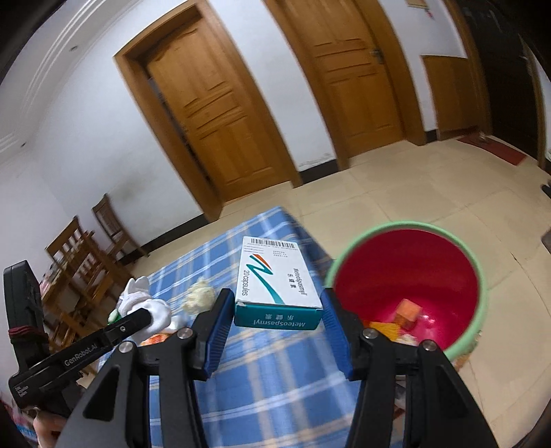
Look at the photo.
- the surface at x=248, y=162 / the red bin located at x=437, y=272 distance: 1942mm
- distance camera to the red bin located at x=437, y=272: 308mm
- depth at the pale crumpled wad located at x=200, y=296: 301mm
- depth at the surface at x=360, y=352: 70mm
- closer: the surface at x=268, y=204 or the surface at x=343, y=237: the surface at x=343, y=237
